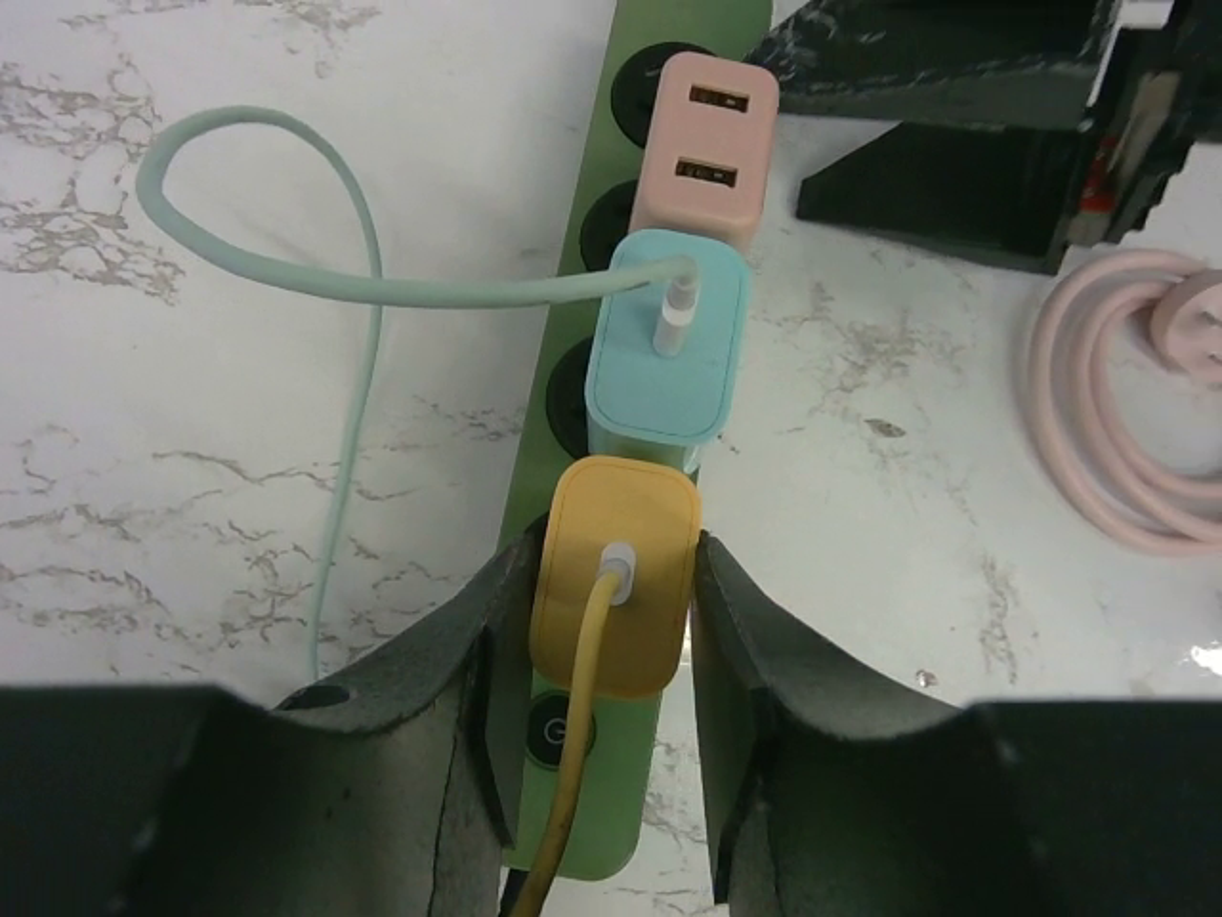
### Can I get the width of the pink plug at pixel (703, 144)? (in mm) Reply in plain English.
The pink plug at pixel (703, 144) measures 25 millimetres across.

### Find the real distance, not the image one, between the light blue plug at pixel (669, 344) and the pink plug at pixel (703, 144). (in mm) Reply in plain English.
A straight line from the light blue plug at pixel (669, 344) to the pink plug at pixel (703, 144) would be 46 millimetres long.

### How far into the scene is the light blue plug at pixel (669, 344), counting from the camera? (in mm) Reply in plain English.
The light blue plug at pixel (669, 344) is at a depth of 137 millimetres.

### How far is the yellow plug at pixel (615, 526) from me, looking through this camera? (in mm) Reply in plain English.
From the viewpoint of this photo, the yellow plug at pixel (615, 526) is 135 millimetres away.

